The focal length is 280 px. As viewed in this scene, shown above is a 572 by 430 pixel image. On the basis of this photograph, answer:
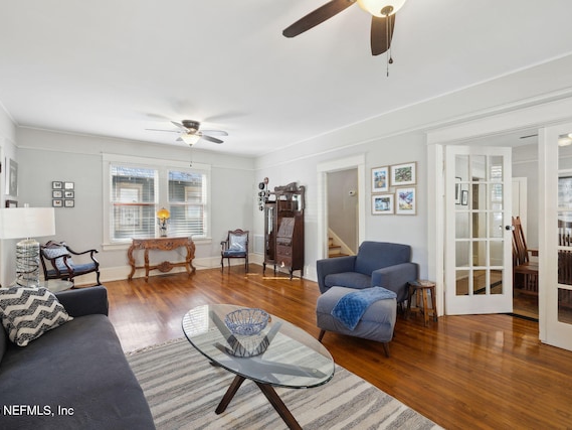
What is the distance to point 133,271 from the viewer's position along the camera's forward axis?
5040 mm

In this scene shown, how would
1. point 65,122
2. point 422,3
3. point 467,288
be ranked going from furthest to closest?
1. point 65,122
2. point 467,288
3. point 422,3

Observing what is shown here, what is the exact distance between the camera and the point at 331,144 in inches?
183

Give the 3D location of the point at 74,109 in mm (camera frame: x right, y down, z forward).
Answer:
(-2756, -1378, 3641)

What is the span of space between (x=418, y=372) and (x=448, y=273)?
1555mm

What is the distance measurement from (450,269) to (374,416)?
2229 millimetres

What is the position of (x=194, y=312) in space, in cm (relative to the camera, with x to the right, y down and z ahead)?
(-75, 80, 230)

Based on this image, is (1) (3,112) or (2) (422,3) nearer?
(2) (422,3)

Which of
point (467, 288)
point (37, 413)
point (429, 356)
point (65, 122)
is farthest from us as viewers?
point (65, 122)

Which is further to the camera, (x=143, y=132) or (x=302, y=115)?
(x=143, y=132)

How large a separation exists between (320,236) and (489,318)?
2566 mm

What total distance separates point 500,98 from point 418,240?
1.69 meters

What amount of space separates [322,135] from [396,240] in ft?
7.19

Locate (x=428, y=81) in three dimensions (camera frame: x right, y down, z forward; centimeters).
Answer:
(146, -136, 287)

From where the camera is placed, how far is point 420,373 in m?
2.13

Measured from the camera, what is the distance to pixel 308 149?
16.9 ft

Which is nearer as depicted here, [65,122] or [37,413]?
[37,413]

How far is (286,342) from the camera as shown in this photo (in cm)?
176

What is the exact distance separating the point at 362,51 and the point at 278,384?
2.49 meters

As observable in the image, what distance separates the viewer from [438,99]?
3226mm

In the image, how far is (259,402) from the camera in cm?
179

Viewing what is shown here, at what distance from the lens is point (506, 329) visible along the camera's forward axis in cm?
291

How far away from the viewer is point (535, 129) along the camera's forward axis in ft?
8.75
